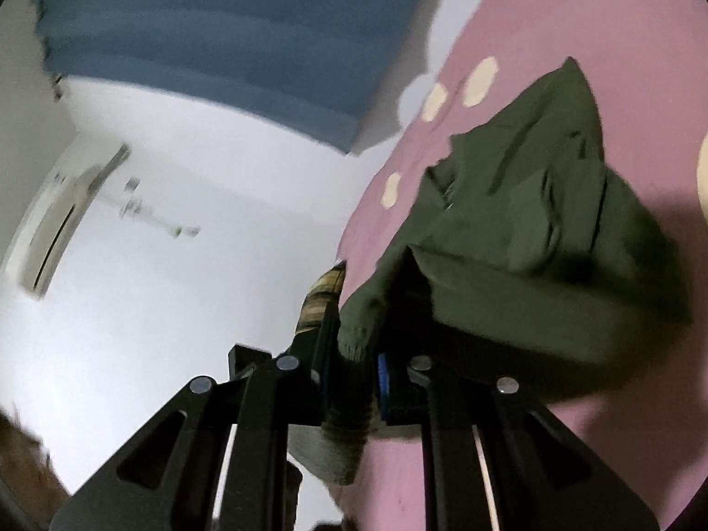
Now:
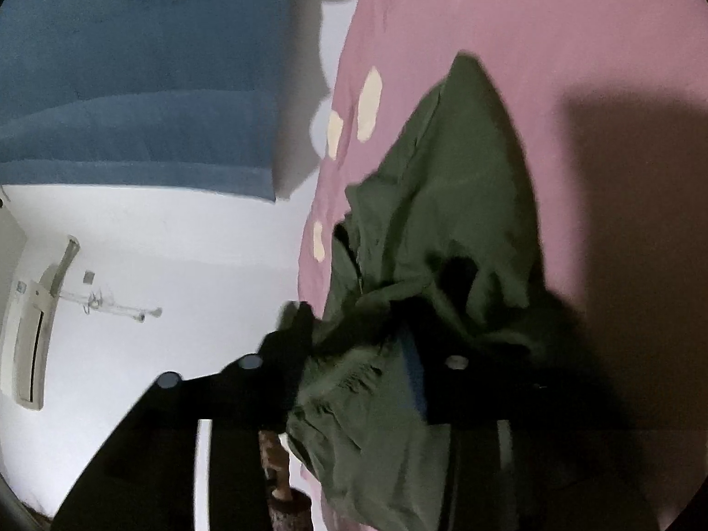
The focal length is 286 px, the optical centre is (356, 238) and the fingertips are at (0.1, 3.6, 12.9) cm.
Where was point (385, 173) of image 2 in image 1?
[498, 123]
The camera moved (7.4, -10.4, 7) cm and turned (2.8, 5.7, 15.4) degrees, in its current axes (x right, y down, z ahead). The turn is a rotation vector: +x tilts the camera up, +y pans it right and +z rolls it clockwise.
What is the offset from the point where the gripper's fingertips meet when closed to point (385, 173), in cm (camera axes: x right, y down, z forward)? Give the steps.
Match in image 1: (498, 123)
Lens distortion: too large to triangulate
Depth by eye ≈ 22.9 cm
Right of the camera ≈ 2.4 cm
Down from the camera ≈ -5.4 cm
Offset = (right, down, depth) - fingertips = (2.4, -5.4, 22.9) - (0.1, 3.6, 12.9) = (2.3, -9.0, 10.0) cm
Would closing now pinch that exact spot? no
